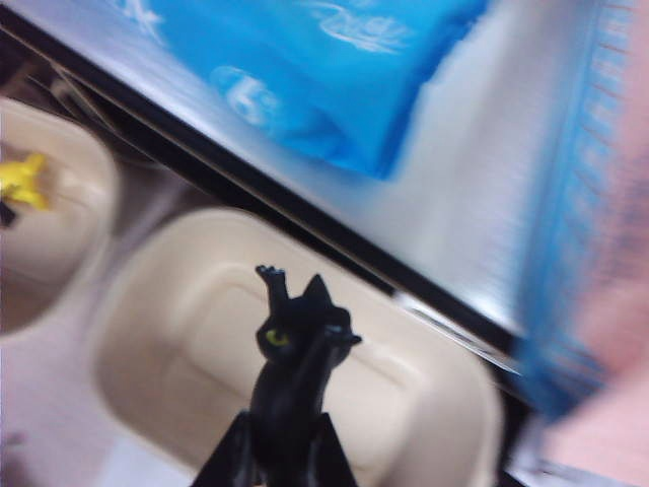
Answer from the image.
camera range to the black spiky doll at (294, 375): 87 mm
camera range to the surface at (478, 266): 159 mm
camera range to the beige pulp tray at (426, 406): 255 mm
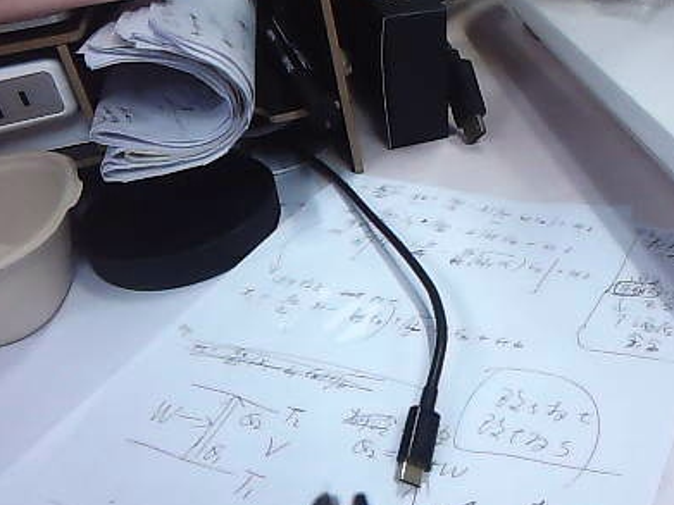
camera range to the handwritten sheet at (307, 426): 300 mm
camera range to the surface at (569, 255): 351 mm
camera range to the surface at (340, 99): 423 mm
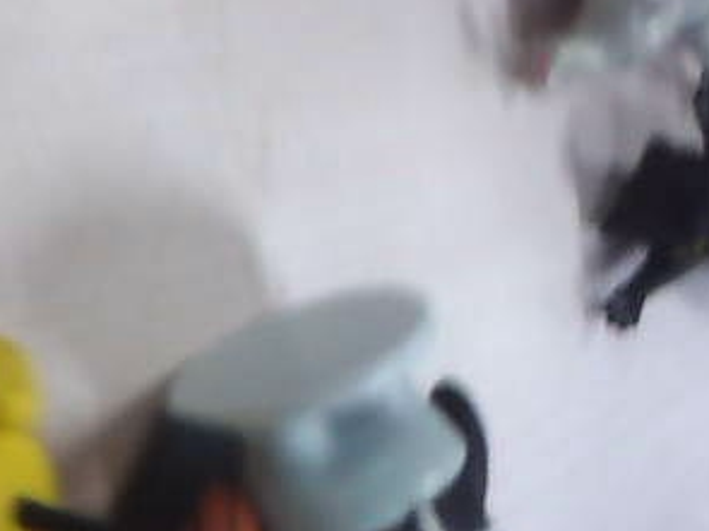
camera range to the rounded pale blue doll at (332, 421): 119 mm
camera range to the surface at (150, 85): 124 mm
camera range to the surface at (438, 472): 123 mm
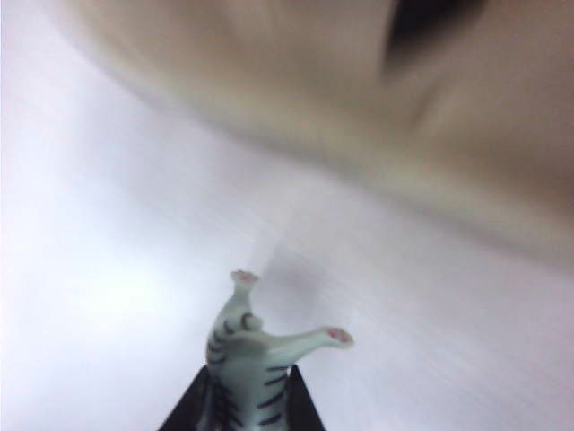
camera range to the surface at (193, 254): 151 mm
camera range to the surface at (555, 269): 108 mm
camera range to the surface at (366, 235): 125 mm
